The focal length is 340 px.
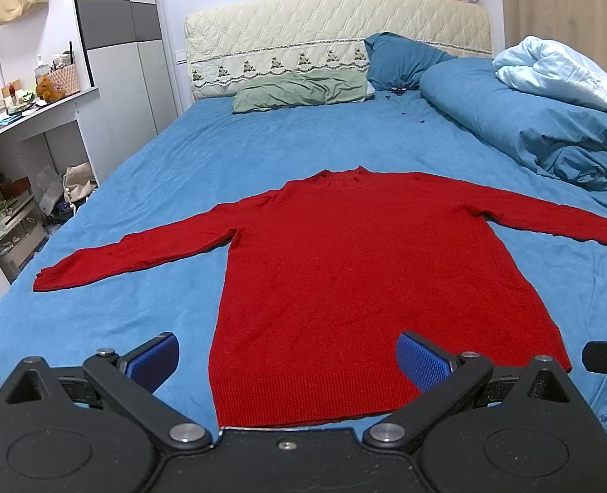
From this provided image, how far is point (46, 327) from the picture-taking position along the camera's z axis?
0.401 m

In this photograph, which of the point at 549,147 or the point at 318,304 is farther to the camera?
the point at 549,147

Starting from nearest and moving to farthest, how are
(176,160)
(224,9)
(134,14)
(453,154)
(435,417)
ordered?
(435,417)
(453,154)
(176,160)
(134,14)
(224,9)

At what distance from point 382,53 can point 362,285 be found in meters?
1.519

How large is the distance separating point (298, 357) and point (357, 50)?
5.602 feet

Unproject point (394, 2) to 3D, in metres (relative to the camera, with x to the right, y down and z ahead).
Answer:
(0.502, -1.315, 1.421)

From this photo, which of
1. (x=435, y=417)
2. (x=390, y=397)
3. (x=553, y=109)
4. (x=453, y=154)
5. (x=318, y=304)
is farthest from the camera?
(x=453, y=154)

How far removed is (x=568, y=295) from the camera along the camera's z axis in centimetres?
36.1

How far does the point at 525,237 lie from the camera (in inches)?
18.88

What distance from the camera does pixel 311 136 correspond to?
0.996 m

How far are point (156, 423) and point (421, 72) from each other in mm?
1746

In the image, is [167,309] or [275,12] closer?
[167,309]

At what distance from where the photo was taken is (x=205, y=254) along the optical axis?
529 millimetres

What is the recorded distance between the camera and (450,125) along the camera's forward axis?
101.6 cm

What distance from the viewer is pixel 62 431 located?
4.8cm

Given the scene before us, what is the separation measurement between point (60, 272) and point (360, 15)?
177.5 centimetres

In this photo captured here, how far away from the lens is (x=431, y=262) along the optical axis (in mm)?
458

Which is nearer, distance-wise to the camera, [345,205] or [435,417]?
[435,417]

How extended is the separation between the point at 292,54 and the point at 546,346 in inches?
69.20

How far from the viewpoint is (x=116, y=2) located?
1081 mm

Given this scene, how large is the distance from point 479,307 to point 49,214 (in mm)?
1384

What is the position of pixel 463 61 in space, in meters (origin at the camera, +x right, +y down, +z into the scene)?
(0.659, -0.760, 1.121)

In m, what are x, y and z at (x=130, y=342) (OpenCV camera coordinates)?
(-0.221, 0.122, 0.380)
